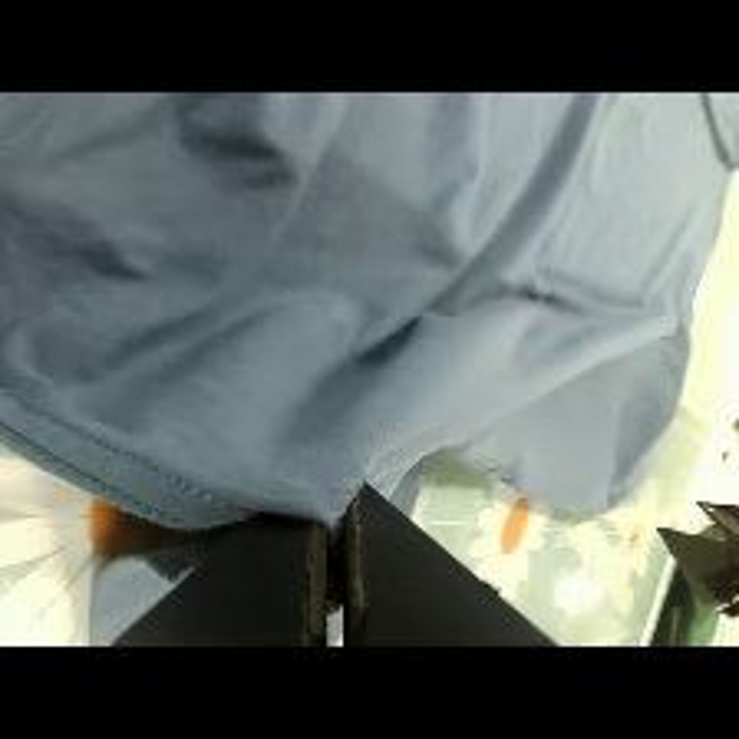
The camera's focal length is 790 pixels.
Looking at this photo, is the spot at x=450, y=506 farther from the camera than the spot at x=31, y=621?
Yep.
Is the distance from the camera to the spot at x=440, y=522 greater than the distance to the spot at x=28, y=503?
Yep.
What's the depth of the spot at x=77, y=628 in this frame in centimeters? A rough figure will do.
24 centimeters.
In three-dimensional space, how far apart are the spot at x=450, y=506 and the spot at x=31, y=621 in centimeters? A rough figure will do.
24 centimeters.
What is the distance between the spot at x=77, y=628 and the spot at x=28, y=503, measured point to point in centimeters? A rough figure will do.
5 centimeters.
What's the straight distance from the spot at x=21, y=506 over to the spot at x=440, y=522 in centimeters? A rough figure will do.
25 centimeters.
